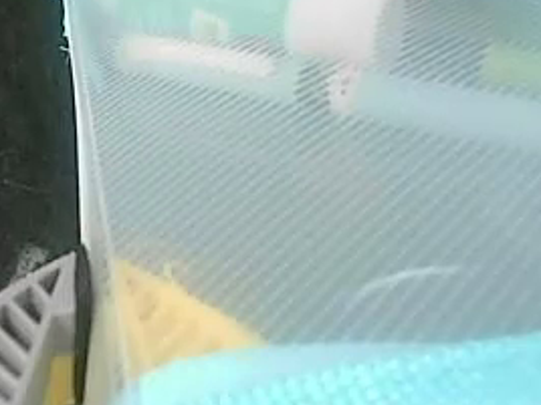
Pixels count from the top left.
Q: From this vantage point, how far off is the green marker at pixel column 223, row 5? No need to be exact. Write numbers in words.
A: Twenty-four centimetres
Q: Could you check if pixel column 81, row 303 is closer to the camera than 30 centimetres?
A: Yes
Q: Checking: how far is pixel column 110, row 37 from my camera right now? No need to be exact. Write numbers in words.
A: Twenty-three centimetres
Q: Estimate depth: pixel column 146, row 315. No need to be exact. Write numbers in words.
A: Twelve centimetres
